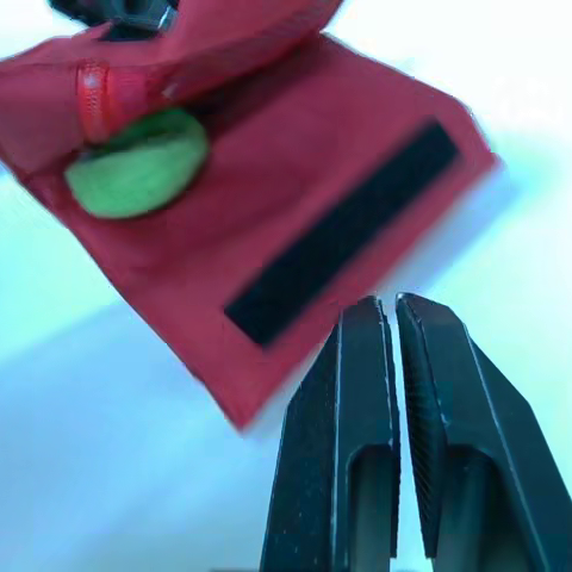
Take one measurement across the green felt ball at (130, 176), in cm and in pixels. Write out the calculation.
True size ≈ 5.8 cm
Edge pixels: (82, 208), (203, 129)
Apparent size = √((203 - 82)² + (208 - 129)²) = 145 px
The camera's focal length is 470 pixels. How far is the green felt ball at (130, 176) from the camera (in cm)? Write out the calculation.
Depth = focal length · true size / apparent size = 470 · 5.8 / 145 = 18.8 cm
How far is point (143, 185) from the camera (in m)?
0.18
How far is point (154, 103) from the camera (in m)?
0.16
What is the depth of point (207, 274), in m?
0.18
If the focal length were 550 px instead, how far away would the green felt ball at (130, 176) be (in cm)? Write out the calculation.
Depth = focal length · true size / apparent size = 550 · 5.8 / 145 = 22.0 cm
